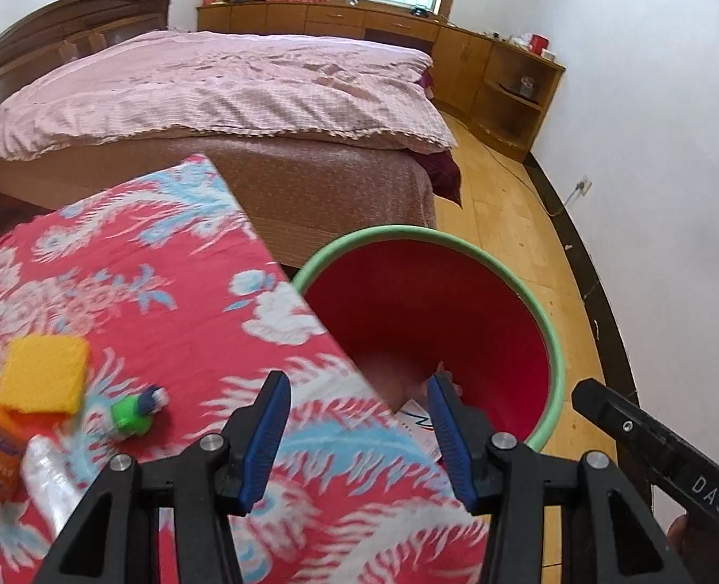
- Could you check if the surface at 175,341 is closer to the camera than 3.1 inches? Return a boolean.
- False
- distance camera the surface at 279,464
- Approx. 5.8 inches
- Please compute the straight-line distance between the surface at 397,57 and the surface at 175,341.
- Approx. 63.6 inches
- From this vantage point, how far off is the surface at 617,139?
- Approx. 39.8 inches
